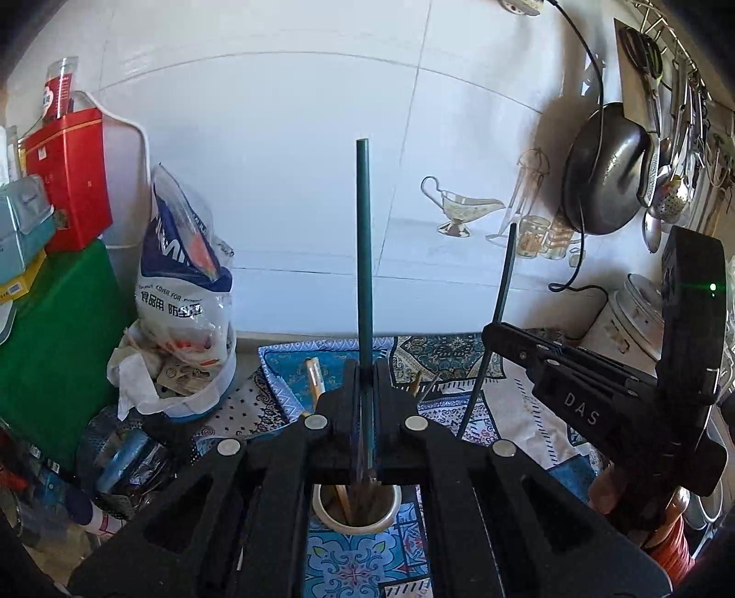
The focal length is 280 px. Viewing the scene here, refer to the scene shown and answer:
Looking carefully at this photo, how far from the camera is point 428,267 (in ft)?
1.372

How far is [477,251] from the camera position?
41.0cm

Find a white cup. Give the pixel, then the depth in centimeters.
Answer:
(392, 514), 22.4 centimeters

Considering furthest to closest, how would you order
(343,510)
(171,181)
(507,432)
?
(507,432)
(343,510)
(171,181)

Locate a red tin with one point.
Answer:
(68, 184)

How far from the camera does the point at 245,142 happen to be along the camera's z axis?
27.8 cm

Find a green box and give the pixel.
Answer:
(59, 331)

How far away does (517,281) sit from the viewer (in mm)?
456

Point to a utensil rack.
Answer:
(679, 138)

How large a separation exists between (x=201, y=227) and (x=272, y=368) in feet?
0.890

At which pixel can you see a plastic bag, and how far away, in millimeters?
(184,276), 260 millimeters

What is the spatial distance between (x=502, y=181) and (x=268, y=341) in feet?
1.455

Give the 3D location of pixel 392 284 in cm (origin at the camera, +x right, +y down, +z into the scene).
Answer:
(3.7, -1.8, 43.1)

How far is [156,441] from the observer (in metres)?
0.244

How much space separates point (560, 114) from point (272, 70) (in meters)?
0.388

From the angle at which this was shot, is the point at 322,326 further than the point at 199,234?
Yes

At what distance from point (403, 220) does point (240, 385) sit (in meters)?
0.353

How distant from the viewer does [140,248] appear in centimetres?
32.2

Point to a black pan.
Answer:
[606, 175]

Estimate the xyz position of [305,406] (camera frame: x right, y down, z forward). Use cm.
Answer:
(-9.8, 17.1, 41.1)

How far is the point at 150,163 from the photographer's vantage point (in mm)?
260

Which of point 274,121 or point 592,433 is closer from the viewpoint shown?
point 592,433

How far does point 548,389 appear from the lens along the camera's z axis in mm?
100
